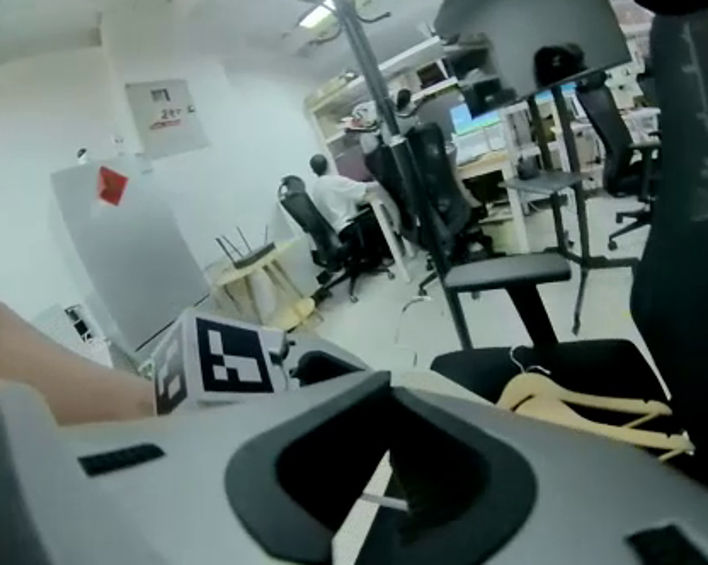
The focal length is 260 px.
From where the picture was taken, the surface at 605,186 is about 1.0 meters away.
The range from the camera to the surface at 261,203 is 2.0 meters.
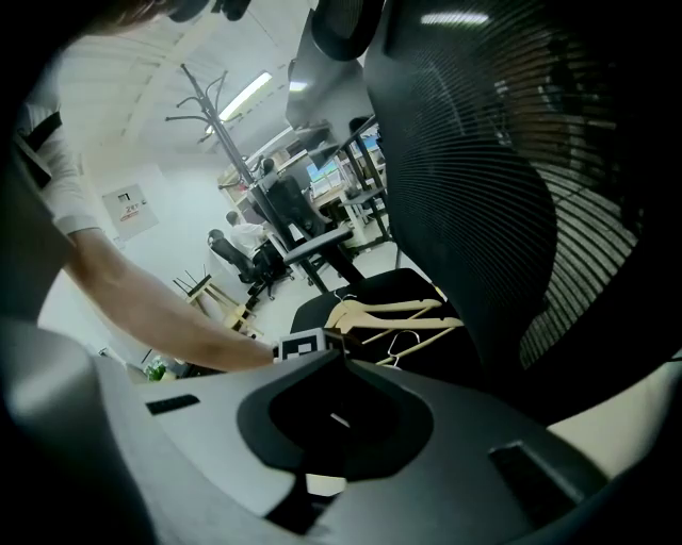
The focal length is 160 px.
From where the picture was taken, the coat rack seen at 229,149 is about 0.5 meters away.
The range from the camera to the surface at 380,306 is 0.4 meters.
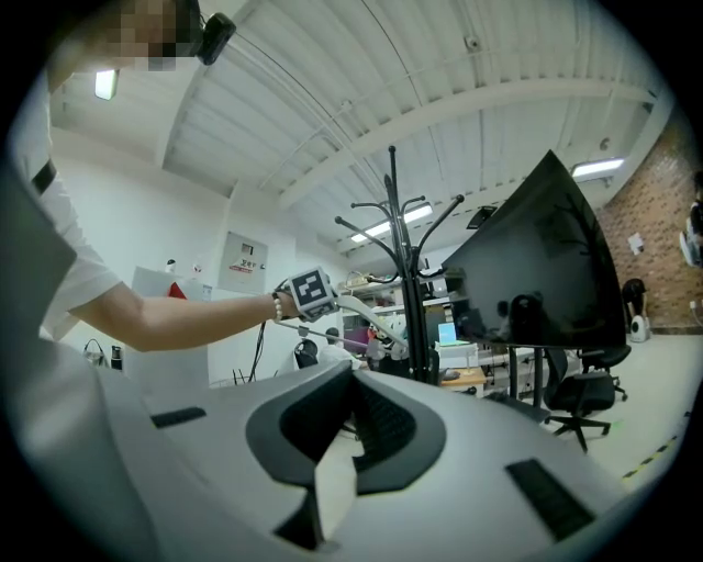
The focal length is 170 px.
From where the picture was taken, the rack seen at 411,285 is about 0.4 meters away.
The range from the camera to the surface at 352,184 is 2.0 meters.
